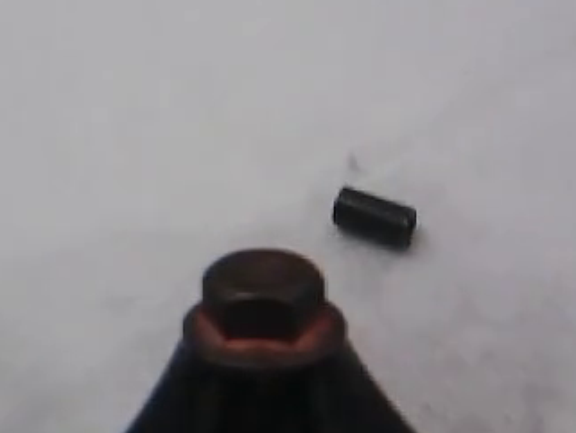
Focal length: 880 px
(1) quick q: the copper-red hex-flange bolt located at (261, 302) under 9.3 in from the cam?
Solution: Yes
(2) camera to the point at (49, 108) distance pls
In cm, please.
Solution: 43.1
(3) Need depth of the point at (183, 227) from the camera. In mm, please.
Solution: 389
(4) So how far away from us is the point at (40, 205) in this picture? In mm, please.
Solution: 403
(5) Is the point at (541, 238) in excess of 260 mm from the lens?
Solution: Yes
